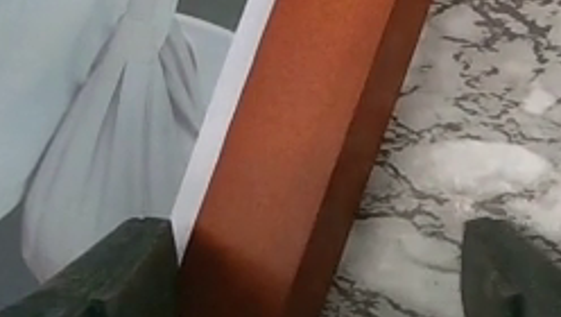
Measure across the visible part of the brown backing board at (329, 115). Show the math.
Actual size ≈ 2.5 cm
Edges: (247, 86), (381, 134)
Apparent size = √((381 - 247)² + (134 - 86)²) = 142 px
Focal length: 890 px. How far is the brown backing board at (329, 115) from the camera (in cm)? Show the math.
Distance = focal length · actual size / apparent size = 890 · 2.5 / 142 = 15.7 cm
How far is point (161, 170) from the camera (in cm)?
16.3
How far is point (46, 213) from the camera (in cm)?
16.9
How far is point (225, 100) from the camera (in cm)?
16.0
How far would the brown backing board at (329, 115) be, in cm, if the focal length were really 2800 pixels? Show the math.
Distance = focal length · actual size / apparent size = 2800 · 2.5 / 142 = 49.3 cm
